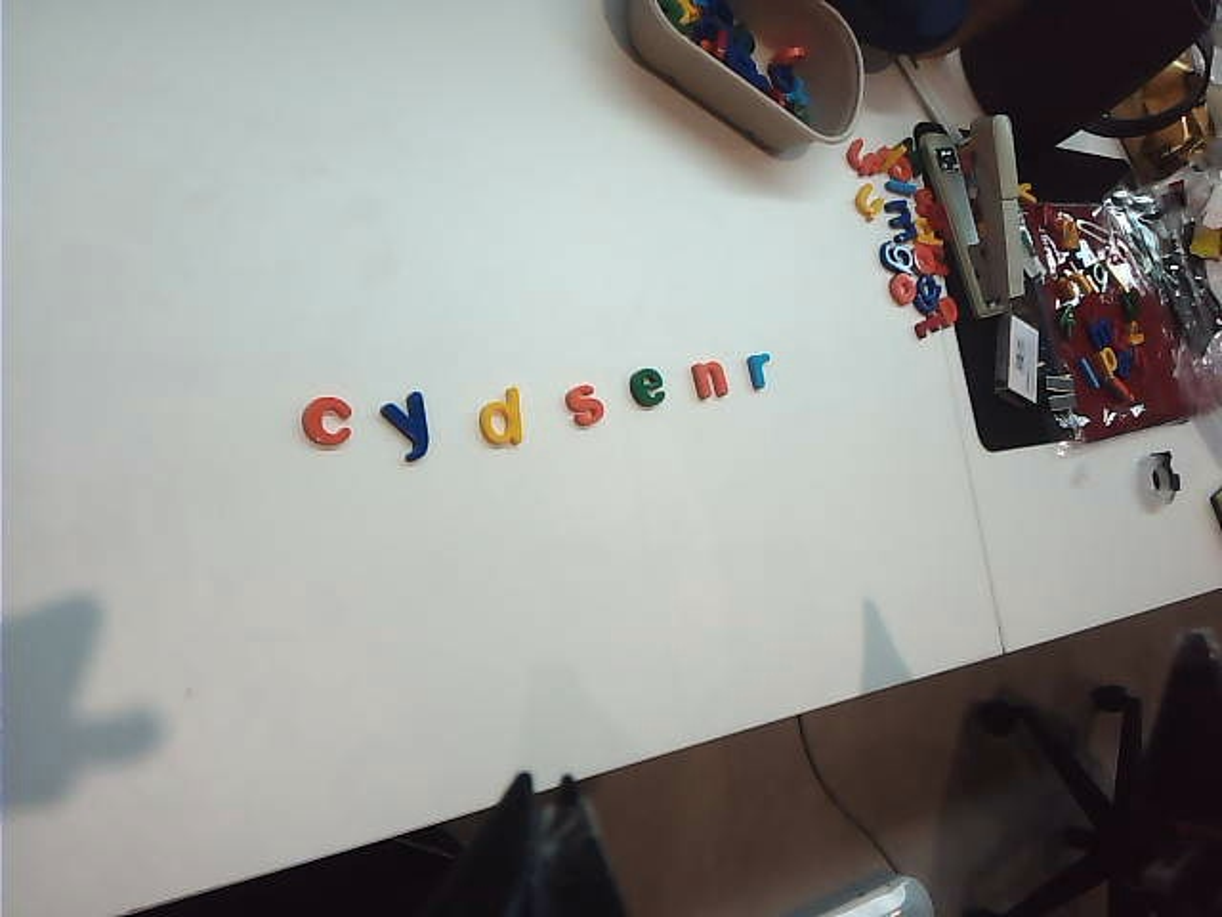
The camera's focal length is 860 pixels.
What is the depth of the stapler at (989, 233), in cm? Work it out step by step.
Physical size ≈ 14.3 cm
Edge pixels: (966, 144), (1009, 311)
Size in pixels = √((1009 - 966)² + (311 - 144)²) = 172 px
Distance from the camera = focal length × physical size / size in pixels = 860 × 14.3 / 172 = 71.5 cm
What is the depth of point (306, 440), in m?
0.424
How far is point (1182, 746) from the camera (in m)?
0.403
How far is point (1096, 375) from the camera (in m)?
0.808
